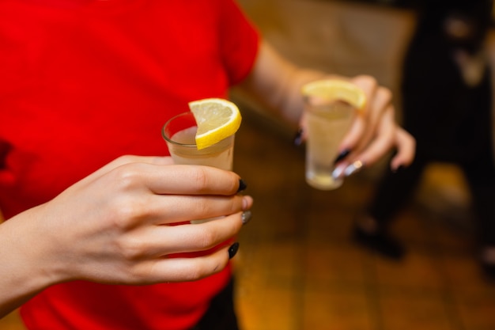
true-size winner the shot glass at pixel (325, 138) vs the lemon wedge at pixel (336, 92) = shot glass
